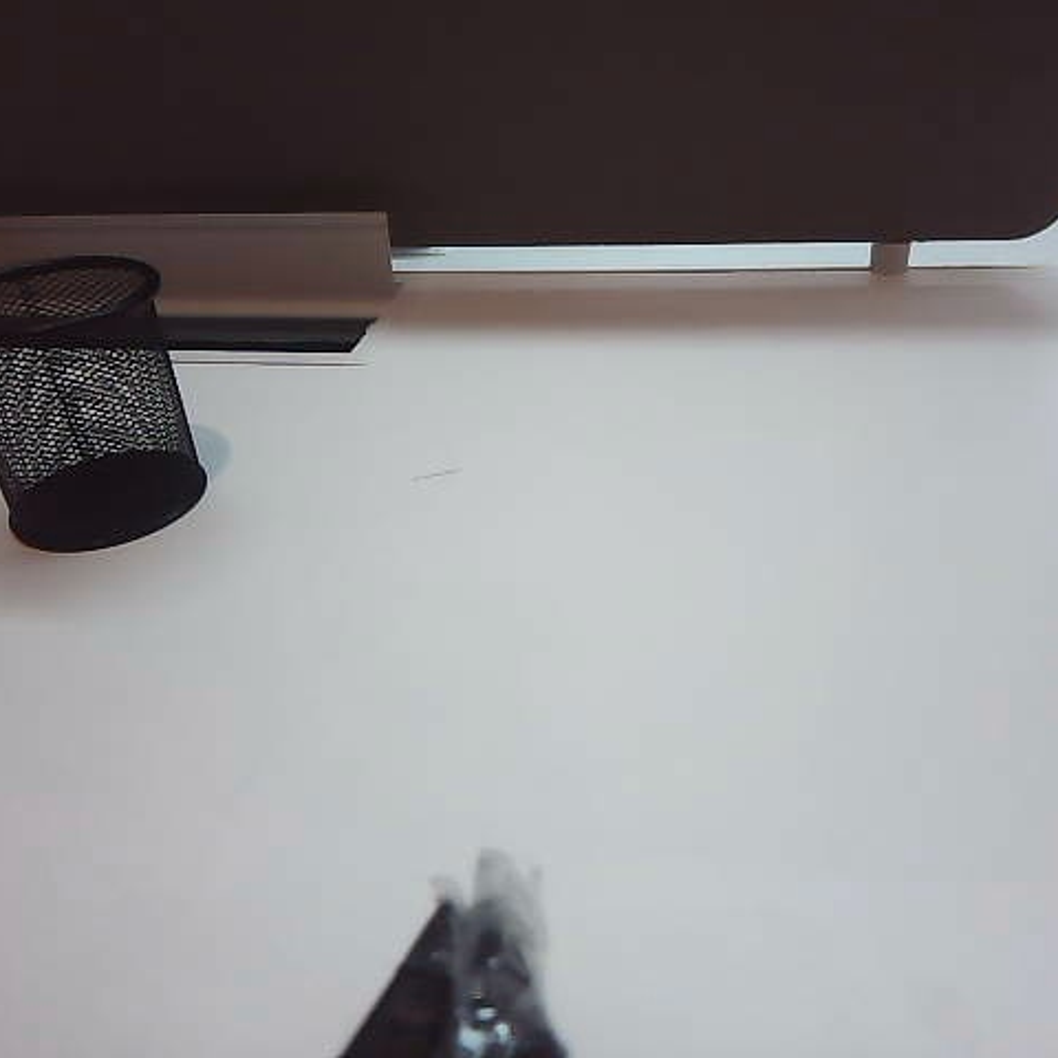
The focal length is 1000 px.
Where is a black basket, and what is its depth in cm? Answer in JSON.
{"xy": [54, 342], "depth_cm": 38.4}
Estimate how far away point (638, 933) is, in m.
0.261
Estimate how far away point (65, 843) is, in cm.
29.5
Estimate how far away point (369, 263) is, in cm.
65.5
